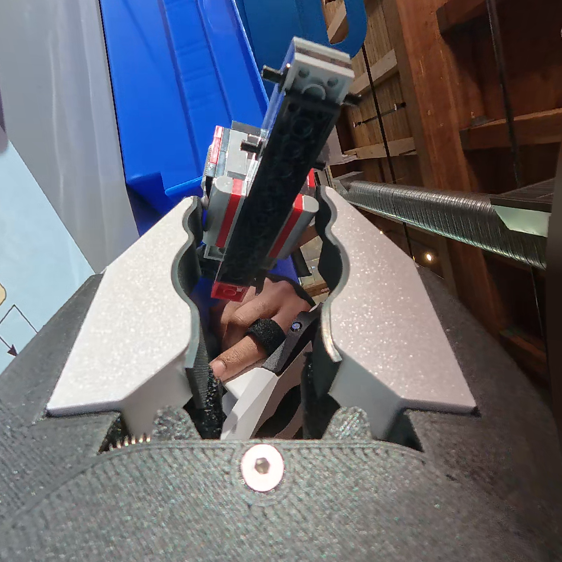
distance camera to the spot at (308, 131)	0.093 metres.
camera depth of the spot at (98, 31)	0.227 metres.
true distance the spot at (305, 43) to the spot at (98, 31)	0.241 metres.
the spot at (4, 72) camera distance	0.116 metres.
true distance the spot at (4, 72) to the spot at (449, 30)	4.473 metres.
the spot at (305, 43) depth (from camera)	0.082 metres.
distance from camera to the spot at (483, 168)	3.837 metres.
